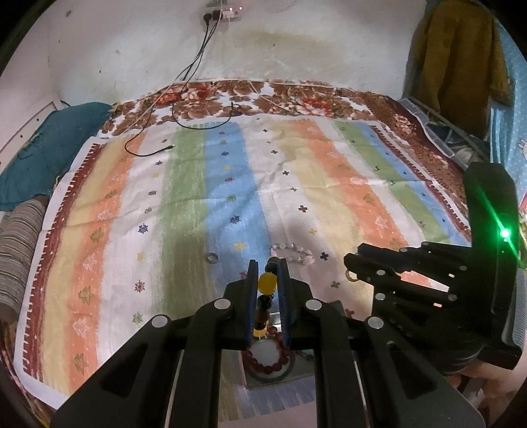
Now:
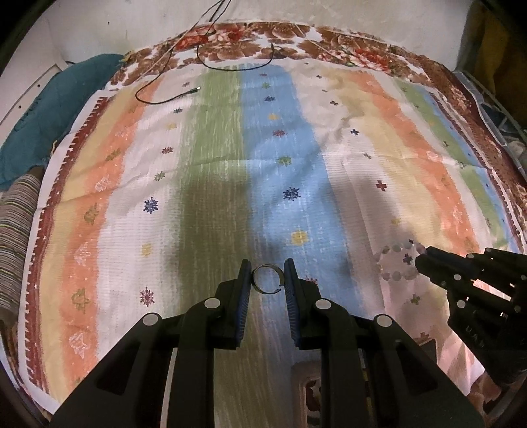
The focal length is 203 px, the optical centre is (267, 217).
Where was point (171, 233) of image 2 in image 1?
[157, 245]
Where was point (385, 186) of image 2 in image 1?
[306, 208]
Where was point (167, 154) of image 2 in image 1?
[152, 195]
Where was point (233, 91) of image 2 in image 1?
[199, 147]
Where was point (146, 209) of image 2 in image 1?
[139, 231]
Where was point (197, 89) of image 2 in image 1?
[172, 146]
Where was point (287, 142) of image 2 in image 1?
[235, 185]
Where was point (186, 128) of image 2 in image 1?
[165, 177]
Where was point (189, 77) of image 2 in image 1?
[167, 134]
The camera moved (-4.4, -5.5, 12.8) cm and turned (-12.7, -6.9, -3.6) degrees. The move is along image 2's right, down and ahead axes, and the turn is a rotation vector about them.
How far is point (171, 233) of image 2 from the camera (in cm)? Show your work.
In image 1: (157, 245)
Lens distortion: too large to triangulate
Estimated depth ≈ 22.5 cm
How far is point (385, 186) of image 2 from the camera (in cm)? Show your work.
In image 1: (306, 208)
Lens distortion: too large to triangulate
Estimated depth ≈ 26.8 cm
